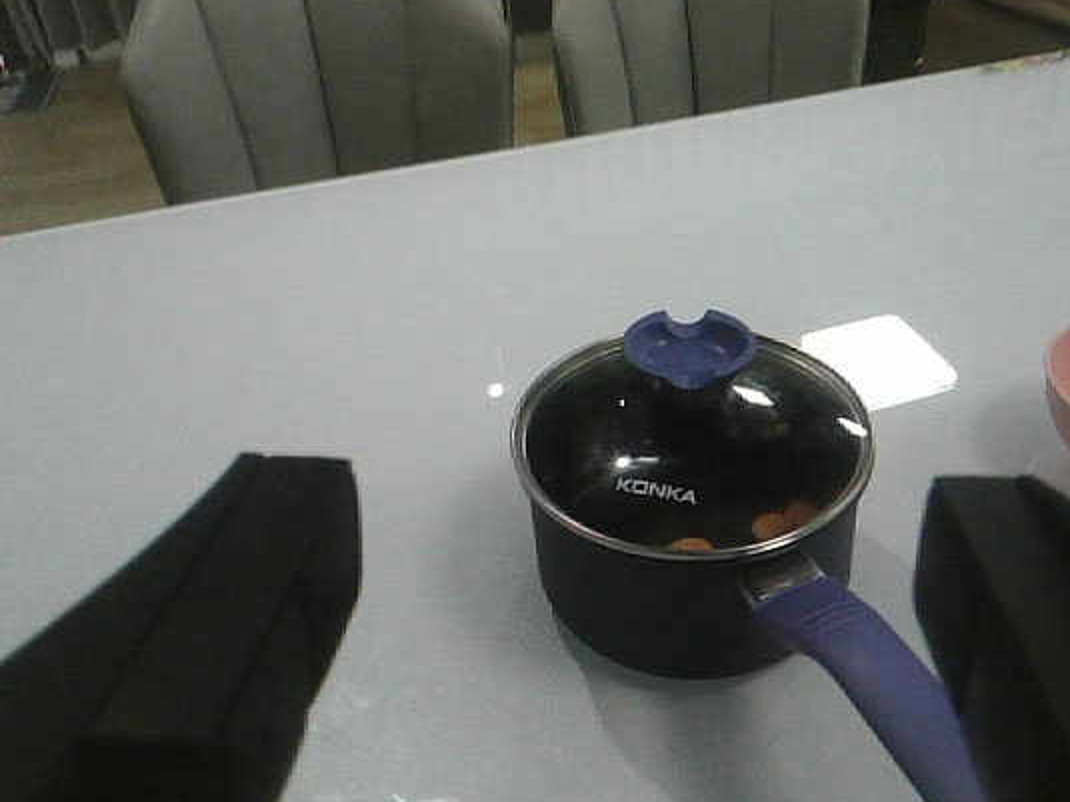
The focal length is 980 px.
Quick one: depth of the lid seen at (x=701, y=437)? 0.435 m, roughly.
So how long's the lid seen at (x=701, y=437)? Around 0.164 m, longest side.
